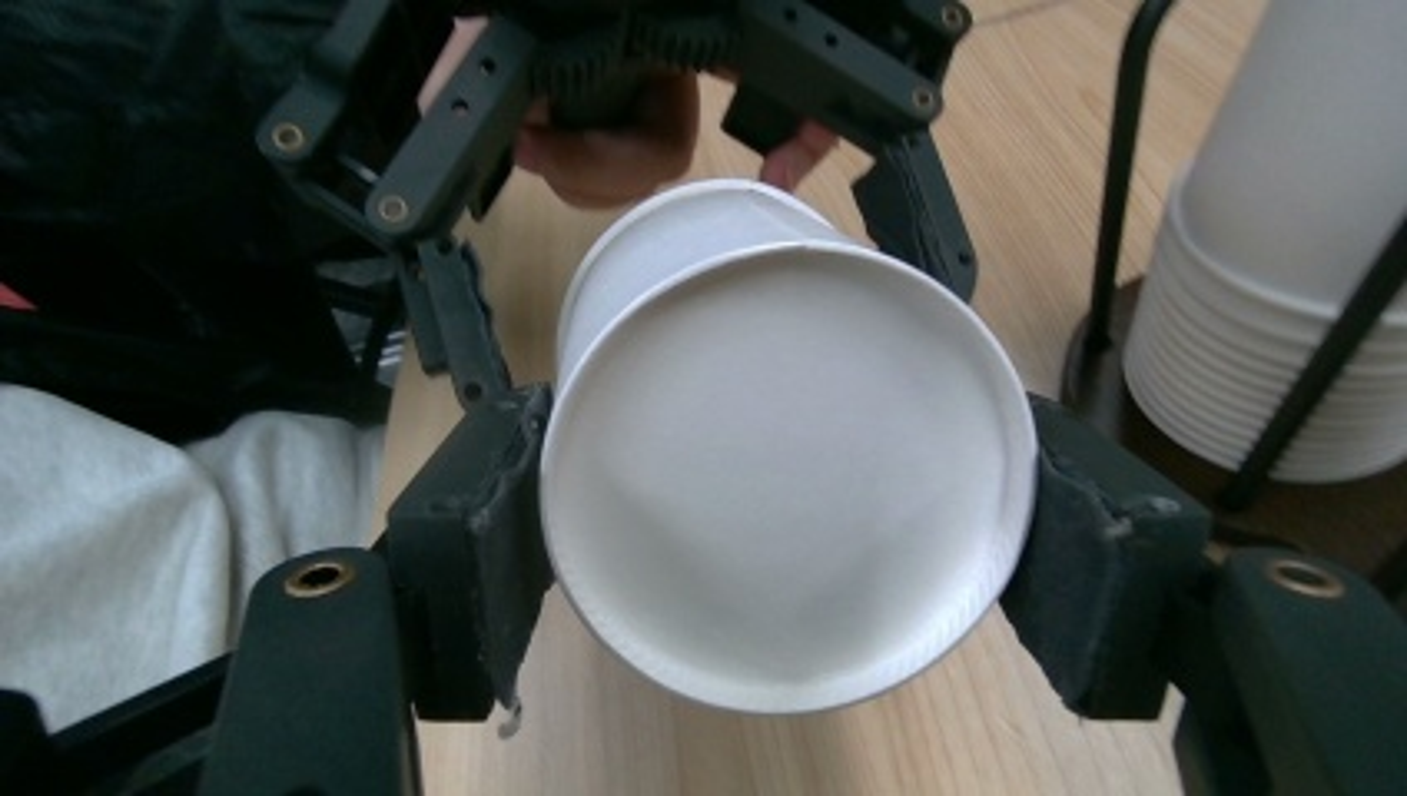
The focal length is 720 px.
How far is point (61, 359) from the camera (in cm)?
27.9
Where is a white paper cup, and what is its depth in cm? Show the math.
Position in the image: (788, 456)
Edge pixels: (647, 676), (890, 261)
Span in the image = sqrt((890 - 647)**2 + (676 - 261)**2) = 481 px
Actual span ~ 5.3 cm
Distance = focal length * actual span / span in the image = 720 * 5.3 / 481 = 7.9 cm
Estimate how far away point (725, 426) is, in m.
0.08
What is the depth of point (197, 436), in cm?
32.0
